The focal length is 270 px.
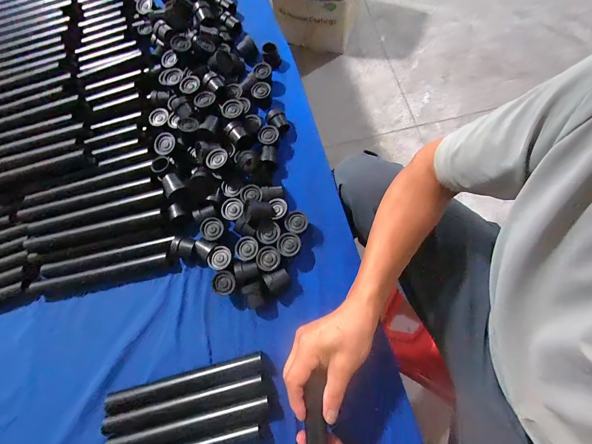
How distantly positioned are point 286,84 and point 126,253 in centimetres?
40.7

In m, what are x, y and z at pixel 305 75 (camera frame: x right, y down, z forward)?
(0.054, -0.841, 1.534)

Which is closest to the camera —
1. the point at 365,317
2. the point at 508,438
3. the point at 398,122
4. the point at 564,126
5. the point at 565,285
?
the point at 564,126

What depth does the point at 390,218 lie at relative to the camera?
34.2 centimetres

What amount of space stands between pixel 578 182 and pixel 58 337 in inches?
25.90

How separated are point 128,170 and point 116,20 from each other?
33.9 centimetres

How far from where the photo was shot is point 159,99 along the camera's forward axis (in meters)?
0.49

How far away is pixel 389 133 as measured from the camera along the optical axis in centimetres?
122.3

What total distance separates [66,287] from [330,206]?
0.43 meters

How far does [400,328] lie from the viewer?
37.54 inches

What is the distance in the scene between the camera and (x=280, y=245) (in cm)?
39.3

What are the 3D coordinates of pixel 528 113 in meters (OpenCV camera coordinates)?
(0.208, -0.097, 0.239)

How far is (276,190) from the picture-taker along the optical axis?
1.382 ft

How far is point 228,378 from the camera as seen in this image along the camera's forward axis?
14.16 inches

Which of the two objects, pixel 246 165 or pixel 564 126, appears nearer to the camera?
pixel 564 126

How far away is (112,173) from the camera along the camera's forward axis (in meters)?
0.43

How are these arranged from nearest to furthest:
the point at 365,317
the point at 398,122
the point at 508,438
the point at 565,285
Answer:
the point at 565,285, the point at 365,317, the point at 508,438, the point at 398,122

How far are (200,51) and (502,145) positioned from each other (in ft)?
1.64

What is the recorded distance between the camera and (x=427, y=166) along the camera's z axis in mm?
347

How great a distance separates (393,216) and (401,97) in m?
1.13

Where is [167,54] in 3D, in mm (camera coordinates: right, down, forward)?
(-238, -311, 496)

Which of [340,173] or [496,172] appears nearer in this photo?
[496,172]

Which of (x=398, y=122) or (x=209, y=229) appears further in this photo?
(x=398, y=122)
